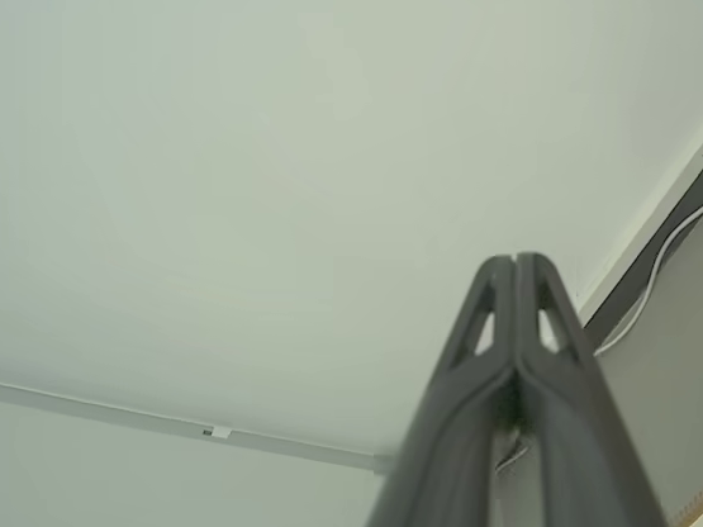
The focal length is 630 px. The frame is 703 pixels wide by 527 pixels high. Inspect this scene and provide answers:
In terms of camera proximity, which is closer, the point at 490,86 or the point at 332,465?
the point at 490,86

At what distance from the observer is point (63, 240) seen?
80.9 cm

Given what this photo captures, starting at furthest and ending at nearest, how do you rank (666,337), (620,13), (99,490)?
(99,490), (666,337), (620,13)

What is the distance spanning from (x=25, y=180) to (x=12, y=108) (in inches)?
3.60

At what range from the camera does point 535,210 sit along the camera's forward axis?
0.749m

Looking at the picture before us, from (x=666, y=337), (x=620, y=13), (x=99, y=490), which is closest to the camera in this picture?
(x=620, y=13)

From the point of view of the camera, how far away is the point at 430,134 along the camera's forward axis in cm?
68.8

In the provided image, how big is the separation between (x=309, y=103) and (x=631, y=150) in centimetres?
37.1

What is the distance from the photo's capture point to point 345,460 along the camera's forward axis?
3.420ft

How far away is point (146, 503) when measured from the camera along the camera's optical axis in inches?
36.56

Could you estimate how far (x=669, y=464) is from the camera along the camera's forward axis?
2.160 ft

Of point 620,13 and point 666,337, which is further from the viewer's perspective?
point 666,337

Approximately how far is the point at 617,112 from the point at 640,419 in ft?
1.235

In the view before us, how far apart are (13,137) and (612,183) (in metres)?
0.652

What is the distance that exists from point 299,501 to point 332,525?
6.0 cm

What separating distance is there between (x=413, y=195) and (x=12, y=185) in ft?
1.413

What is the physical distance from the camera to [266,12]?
1.988 ft

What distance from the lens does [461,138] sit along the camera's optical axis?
2.256 feet

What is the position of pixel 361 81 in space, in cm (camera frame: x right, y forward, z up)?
(1.2, 65.0, 18.9)

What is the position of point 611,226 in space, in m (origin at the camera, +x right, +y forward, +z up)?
(0.332, 0.755, 0.047)

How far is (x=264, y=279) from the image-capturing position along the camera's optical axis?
0.836 meters

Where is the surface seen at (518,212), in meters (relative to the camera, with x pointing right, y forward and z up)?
(0.206, 0.750, 0.063)

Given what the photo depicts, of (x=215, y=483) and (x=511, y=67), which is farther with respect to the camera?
(x=215, y=483)
